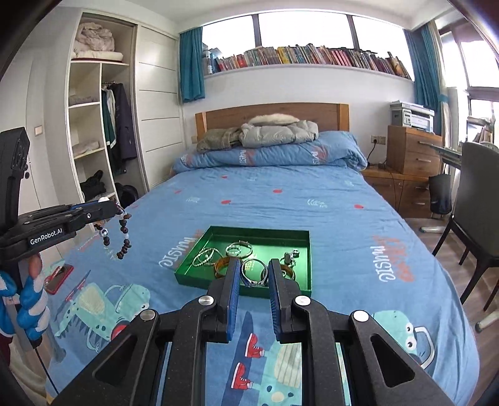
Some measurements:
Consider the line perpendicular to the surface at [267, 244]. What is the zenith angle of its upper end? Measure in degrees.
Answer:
about 4°
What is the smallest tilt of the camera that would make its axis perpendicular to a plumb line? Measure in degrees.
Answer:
about 23°
